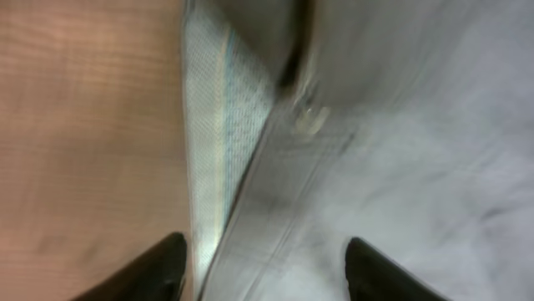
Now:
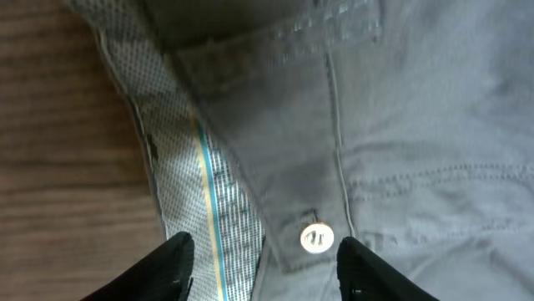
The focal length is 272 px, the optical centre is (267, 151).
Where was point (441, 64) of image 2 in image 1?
out of view
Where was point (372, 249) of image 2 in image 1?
[374, 155]
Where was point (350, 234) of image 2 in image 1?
[356, 135]
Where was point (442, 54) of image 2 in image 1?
out of view
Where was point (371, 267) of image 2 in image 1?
on the gripper
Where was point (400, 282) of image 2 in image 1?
on the gripper
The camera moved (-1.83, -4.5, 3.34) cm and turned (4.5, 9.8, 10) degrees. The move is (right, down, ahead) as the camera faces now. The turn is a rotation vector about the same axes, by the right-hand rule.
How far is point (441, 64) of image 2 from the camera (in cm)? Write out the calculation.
Match in image 1: out of view, so can't triangulate
Depth by eye ≈ 11.2 cm
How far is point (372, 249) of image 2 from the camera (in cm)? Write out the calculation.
Match in image 1: (374, 155)
Lens distortion: small
Without the rotation = (374, 155) rotated by (-4.5, -9.8, -10) degrees = (324, 162)
Parallax in y = 162 − 249 = -87 px
Pixels from centre = 162 − 151 = 11 px
Depth = (focal length × move down − pixels from centre × move ahead) ÷ parallax = (272 × (-4.5) − 11 × 3.34) ÷ (-87) = (-1224 − 36.74) ÷ (-87) = -1260.74 ÷ (-87) = 14.5 cm
